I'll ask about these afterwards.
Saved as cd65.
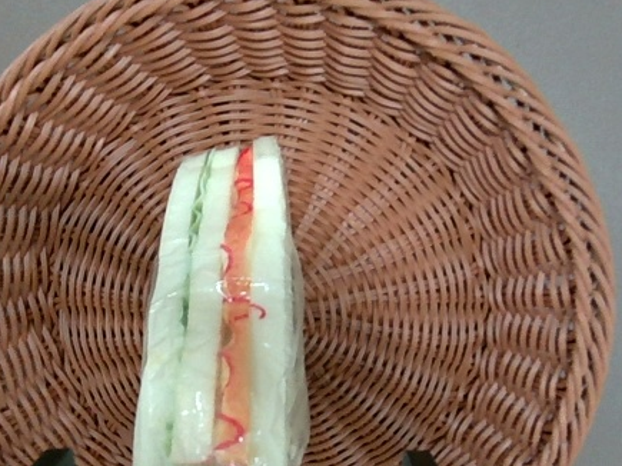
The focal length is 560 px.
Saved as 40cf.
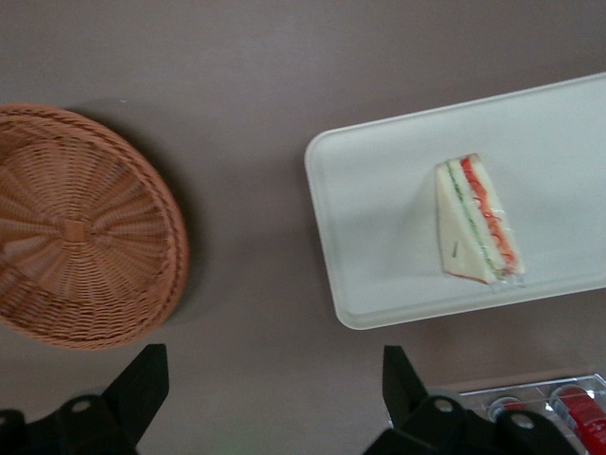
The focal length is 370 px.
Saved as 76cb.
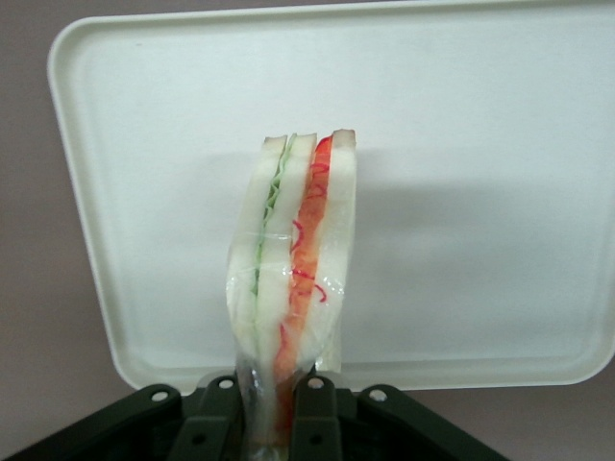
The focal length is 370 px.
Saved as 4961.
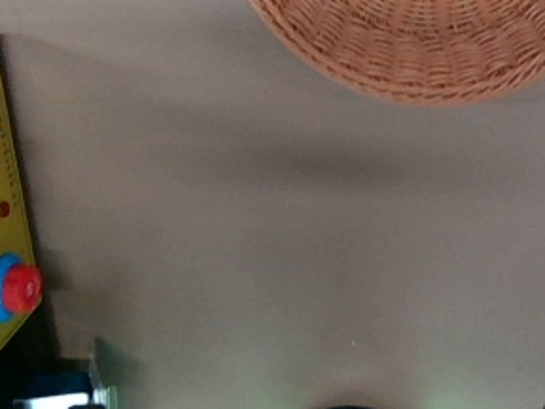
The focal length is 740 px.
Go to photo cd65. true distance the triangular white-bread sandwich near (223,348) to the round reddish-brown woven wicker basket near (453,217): 136 mm
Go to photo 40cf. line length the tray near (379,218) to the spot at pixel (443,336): 200 mm
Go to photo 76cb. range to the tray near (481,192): 251 mm
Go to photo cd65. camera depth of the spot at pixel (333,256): 268 mm
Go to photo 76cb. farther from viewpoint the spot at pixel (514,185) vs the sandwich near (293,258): the spot at pixel (514,185)
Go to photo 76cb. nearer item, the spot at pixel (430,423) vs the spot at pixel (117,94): the spot at pixel (430,423)
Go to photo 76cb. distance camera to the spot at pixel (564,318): 278 mm
